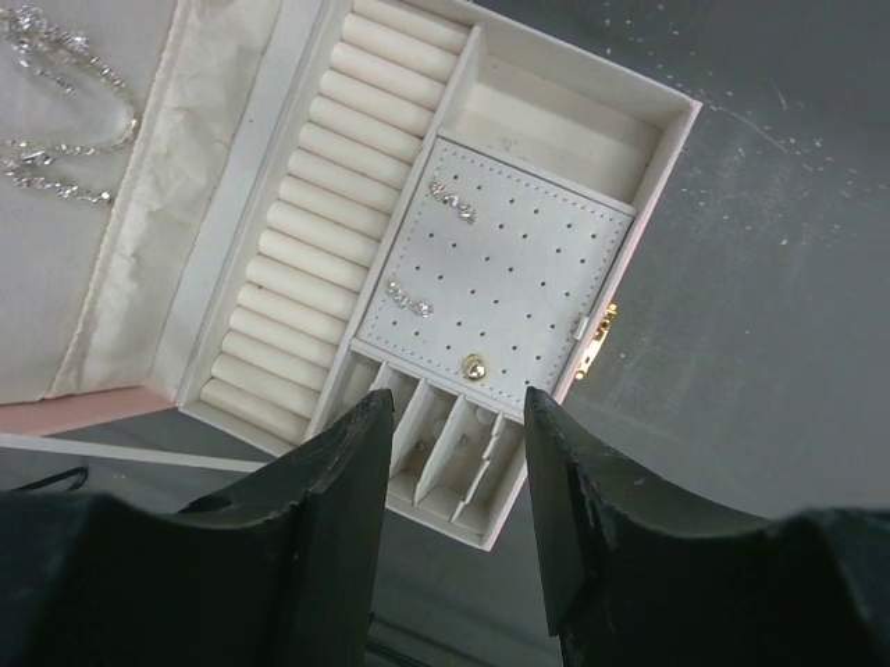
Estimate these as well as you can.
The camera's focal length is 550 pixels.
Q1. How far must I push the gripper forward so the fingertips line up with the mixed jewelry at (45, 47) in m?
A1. roughly 0.093m

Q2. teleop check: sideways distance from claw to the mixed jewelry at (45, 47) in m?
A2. left 0.128m

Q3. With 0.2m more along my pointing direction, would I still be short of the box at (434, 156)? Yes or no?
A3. no

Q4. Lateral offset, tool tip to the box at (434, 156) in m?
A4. left 0.010m

